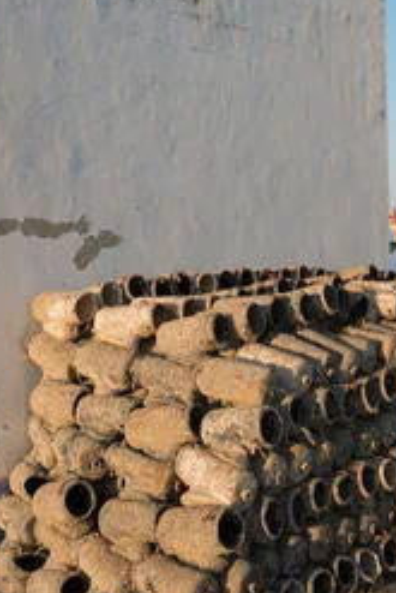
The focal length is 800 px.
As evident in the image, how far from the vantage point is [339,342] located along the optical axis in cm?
549

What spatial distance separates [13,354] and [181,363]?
4.99ft

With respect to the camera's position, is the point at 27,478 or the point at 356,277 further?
the point at 356,277

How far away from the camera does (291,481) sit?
487cm

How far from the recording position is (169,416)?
4.93 m

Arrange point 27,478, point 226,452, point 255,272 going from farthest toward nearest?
point 255,272 → point 27,478 → point 226,452

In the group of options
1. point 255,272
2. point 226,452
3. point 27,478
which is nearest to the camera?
point 226,452

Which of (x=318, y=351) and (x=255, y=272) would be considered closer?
(x=318, y=351)

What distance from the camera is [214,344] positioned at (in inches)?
198

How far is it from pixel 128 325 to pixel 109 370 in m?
0.32

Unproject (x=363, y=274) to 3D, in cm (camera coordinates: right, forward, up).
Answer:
(153, 741, 22)

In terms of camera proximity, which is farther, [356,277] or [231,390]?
[356,277]

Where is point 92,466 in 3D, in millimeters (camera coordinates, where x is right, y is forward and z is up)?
(-674, 5375, -1060)

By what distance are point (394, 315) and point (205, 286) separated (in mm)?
1498

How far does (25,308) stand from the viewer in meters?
6.06

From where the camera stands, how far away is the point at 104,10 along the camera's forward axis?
6504mm

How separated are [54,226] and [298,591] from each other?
10.1 feet

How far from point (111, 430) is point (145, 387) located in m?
0.38

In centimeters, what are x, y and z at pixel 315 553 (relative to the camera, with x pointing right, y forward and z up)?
(71, 514, -152)

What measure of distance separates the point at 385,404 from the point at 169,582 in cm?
194

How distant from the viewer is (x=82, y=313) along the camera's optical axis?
18.9ft

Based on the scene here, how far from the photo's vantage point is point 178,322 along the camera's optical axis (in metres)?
5.17

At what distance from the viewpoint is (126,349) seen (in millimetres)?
5493
